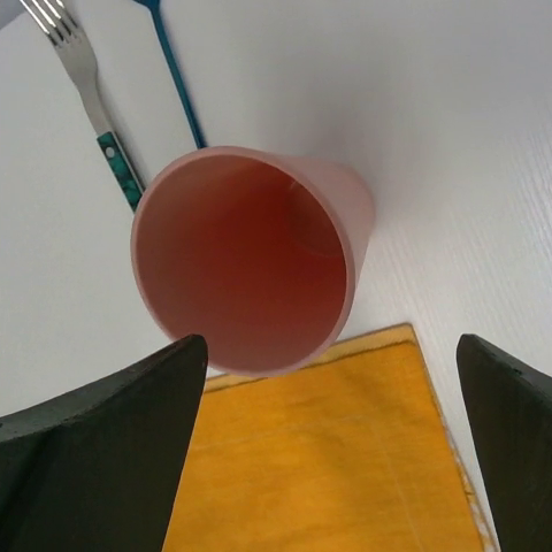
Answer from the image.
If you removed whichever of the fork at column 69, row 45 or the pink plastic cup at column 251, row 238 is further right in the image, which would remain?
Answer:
the fork
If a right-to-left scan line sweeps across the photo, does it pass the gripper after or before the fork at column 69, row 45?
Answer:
before
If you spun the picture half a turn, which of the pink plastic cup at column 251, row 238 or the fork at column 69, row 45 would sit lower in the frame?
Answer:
the fork
